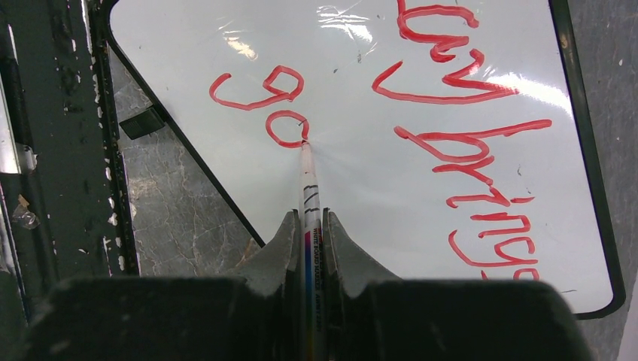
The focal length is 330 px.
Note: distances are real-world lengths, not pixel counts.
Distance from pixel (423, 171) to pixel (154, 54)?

167 mm

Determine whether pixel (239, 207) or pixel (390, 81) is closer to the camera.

pixel (390, 81)

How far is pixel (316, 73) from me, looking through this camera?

166 mm

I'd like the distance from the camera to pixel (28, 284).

217 mm

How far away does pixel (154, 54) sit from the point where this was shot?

186 mm

